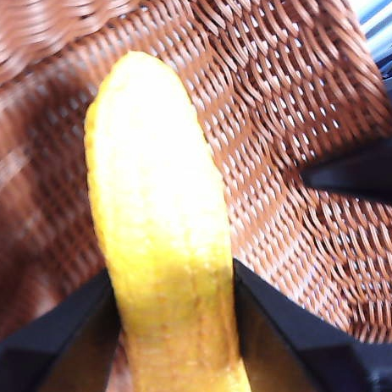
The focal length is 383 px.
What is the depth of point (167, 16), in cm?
18.0
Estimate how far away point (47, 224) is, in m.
0.173
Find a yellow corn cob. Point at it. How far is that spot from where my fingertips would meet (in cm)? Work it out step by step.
Where the fingertips would meet: at (176, 272), depth ≈ 13.3 cm
Yellow corn cob: at (158, 219), depth ≈ 10.7 cm
Ahead = object depth - fingertip depth = 10.7 - 13.3 = -2.6 cm
Right of the fingertips ≈ -0.5 cm
Down from the fingertips ≈ -2.0 cm
Distance = √(ahead² + right² + down²) = √((-2.6)² + (-0.5)² + (-2.0)²) = 3.3 cm
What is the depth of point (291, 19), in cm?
17.4
